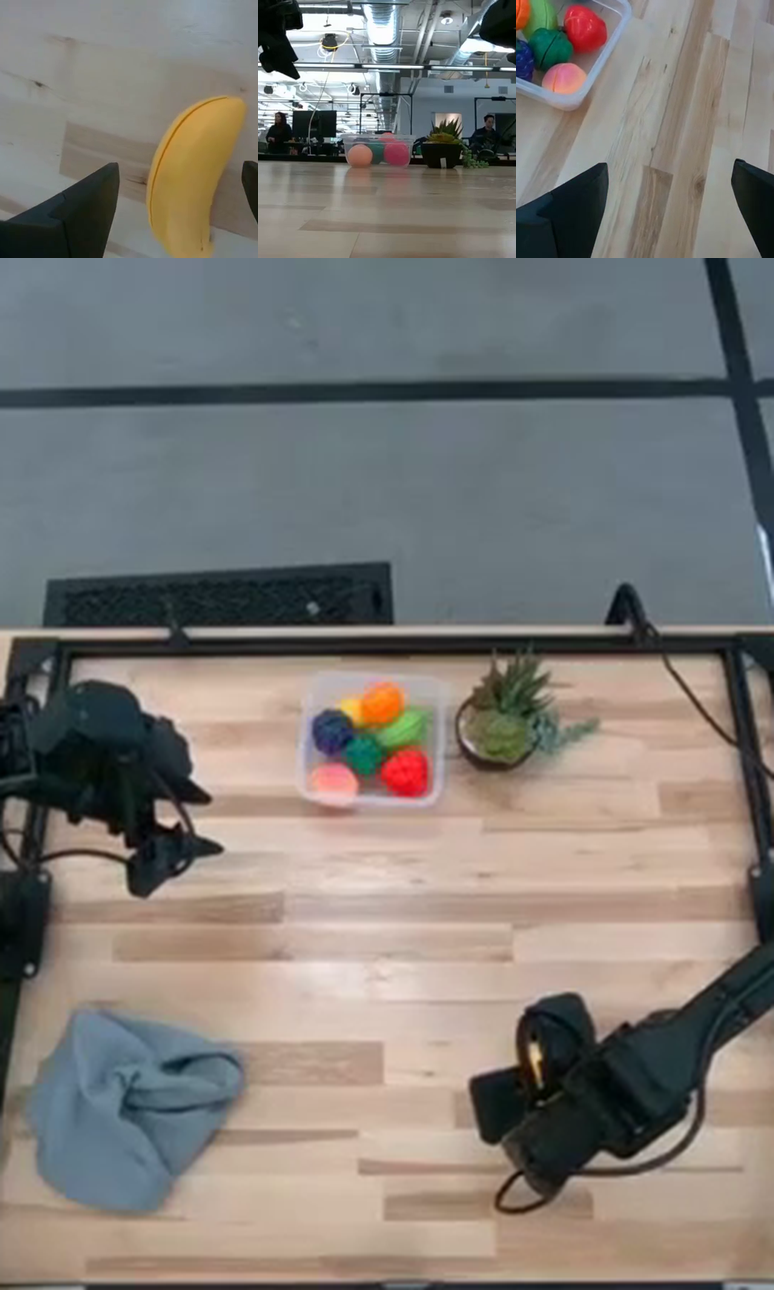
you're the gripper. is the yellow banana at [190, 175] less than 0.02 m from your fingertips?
yes
